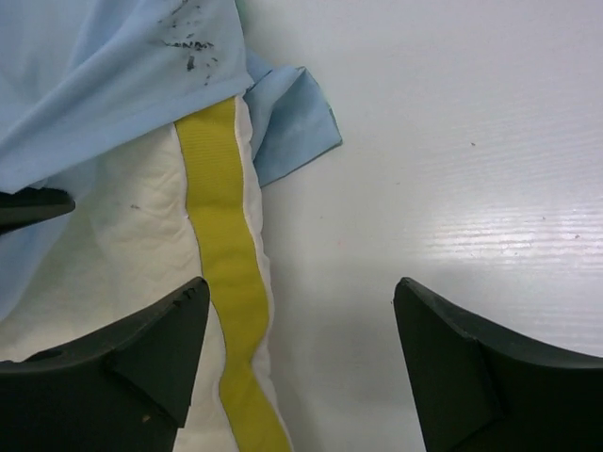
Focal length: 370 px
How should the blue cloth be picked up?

Pinch a loose fold and lift gently

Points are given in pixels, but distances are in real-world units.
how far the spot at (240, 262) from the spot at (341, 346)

10.5 cm

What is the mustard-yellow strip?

It is a ribbed-looking band of fabric along the edge of the cream cloth.

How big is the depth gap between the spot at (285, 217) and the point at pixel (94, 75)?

14.2 cm

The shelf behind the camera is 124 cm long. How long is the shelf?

124 cm

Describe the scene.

Pieces of fabric lie on the left side of a smooth, pale surface, with a light blue cloth partly covering a cream one that has a mustard-yellow band. Two dark gripper fingers reach in from the bottom corners, and another dark pointed object pokes in at the left edge. The right side of the surface is empty.

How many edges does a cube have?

A cube has 12 edges.

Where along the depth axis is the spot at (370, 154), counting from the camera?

27.0 cm

